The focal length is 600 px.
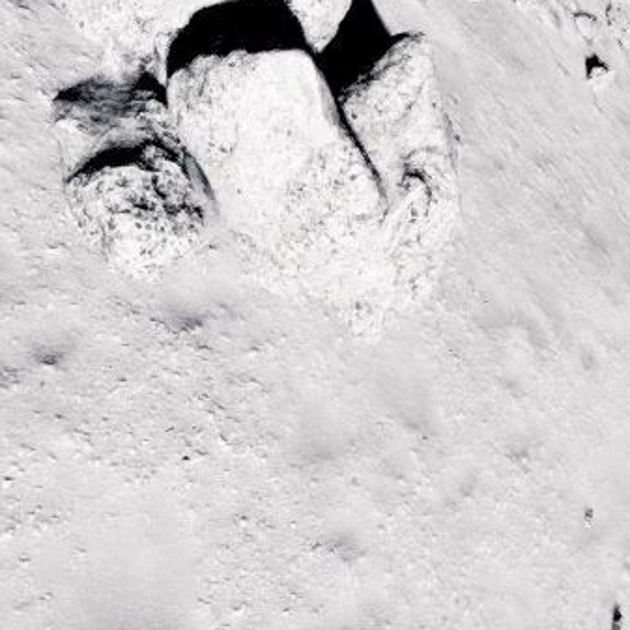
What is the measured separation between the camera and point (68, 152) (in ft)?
21.8

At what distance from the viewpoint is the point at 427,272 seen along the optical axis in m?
8.23

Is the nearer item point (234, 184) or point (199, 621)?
point (199, 621)

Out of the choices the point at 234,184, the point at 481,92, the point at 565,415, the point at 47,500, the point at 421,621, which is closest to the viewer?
the point at 47,500

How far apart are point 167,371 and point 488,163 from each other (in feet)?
24.1

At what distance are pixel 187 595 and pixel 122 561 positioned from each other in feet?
2.50

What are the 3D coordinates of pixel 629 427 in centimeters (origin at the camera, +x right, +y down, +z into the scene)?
(639, 229, 1139)

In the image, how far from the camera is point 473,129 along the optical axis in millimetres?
11025

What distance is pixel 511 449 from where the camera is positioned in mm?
9360

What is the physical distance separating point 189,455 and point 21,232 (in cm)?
277

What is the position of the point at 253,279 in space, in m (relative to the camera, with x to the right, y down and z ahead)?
(-0.72, -0.42, 7.53)

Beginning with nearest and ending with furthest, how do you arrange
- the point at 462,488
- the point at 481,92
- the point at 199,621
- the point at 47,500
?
the point at 47,500, the point at 199,621, the point at 462,488, the point at 481,92

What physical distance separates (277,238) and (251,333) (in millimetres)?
1180

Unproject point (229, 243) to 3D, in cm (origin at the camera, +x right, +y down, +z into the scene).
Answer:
(-101, -85, 753)

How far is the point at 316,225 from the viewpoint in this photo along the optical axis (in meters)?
6.79

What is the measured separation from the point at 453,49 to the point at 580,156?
12.9ft

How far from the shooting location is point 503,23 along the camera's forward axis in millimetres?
12542

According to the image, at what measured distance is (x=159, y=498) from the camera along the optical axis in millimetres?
6236

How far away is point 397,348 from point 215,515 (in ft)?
11.4

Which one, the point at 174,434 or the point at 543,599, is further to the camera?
the point at 543,599

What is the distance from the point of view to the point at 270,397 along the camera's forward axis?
7.22m

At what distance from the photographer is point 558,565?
30.4 feet

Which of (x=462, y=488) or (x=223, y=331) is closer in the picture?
(x=223, y=331)
